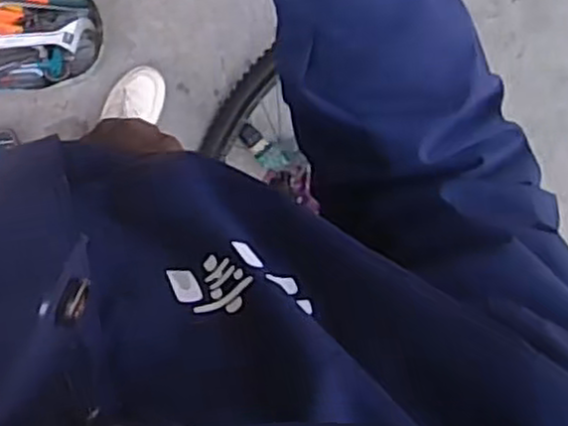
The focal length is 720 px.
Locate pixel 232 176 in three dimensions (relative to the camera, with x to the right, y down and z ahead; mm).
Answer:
(-30, -19, 384)

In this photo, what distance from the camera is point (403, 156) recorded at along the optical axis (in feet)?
1.359

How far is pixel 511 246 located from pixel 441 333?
3.85 inches

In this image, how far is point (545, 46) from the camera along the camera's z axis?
1.717 meters

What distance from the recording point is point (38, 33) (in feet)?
4.327

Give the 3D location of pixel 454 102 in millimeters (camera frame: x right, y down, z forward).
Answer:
(81, -58, 405)

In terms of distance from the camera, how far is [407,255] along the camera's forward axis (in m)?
0.388

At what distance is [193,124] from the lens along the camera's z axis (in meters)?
1.478

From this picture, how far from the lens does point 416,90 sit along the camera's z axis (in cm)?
39.6

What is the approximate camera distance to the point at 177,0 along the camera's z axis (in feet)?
4.792

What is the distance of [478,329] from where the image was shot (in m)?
0.292

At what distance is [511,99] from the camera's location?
170.7 centimetres

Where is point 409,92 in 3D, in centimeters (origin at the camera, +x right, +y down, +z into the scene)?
(5.9, -6.2, 39.7)
